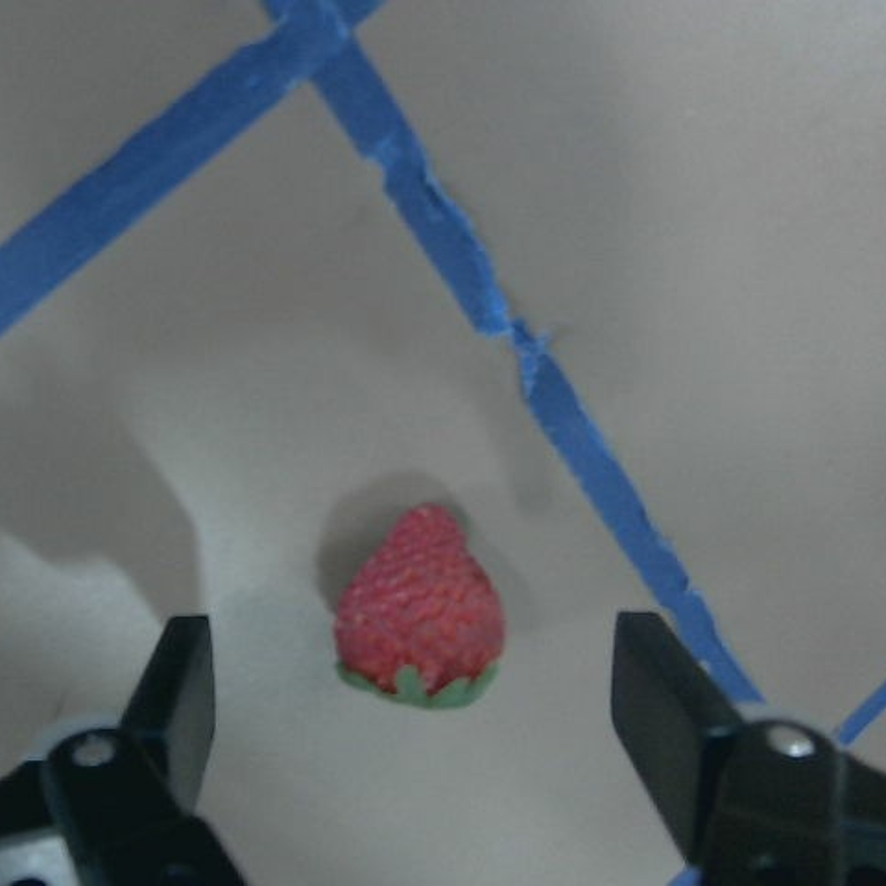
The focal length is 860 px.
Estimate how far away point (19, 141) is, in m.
0.12
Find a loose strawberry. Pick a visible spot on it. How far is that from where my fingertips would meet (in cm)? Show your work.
Where the fingertips would meet: pixel (413, 649), depth ≈ 15.9 cm
Loose strawberry: pixel (419, 602), depth ≈ 14.9 cm
Ahead = object depth - fingertip depth = 14.9 - 15.9 = -1.0 cm
Right of the fingertips ≈ 0.0 cm
Down from the fingertips ≈ -1.1 cm
Total distance = sqrt(ahead^2 + right^2 + down^2) = sqrt((-1.0)^2 + 0.0^2 + (-1.1)^2) = 1.5 cm
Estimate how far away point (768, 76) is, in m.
0.17
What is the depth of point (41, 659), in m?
0.15
